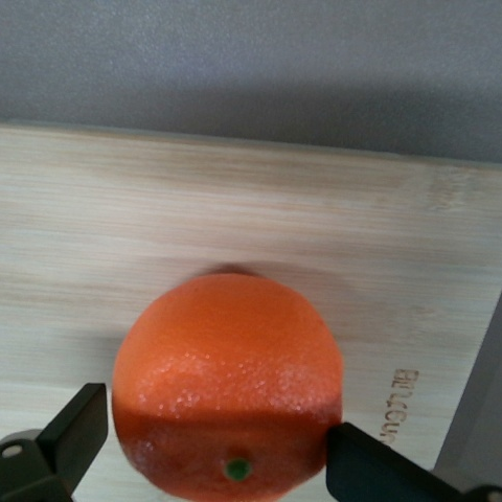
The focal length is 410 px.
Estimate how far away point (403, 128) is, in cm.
14.3
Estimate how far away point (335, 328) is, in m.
0.162
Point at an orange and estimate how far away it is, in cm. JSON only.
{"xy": [228, 387], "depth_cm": 11.2}
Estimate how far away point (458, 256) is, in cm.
14.8
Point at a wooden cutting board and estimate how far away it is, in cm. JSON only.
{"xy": [71, 230], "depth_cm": 14.6}
